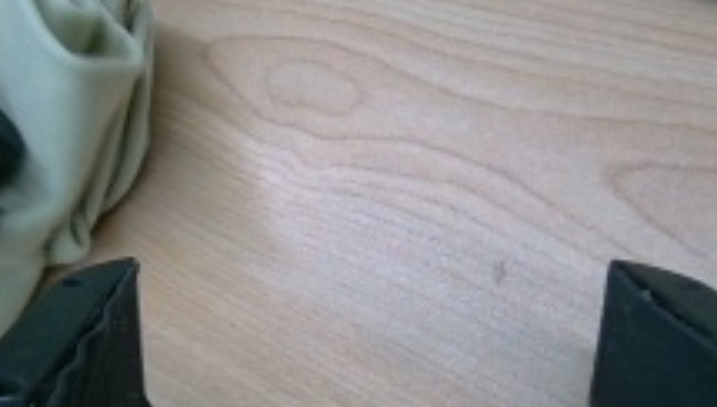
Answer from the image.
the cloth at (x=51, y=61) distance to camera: 0.133 meters
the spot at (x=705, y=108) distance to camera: 0.136 meters
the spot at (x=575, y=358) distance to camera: 0.125 meters
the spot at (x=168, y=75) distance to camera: 0.177 meters
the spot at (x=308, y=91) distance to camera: 0.163 meters
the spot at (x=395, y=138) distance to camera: 0.152 meters
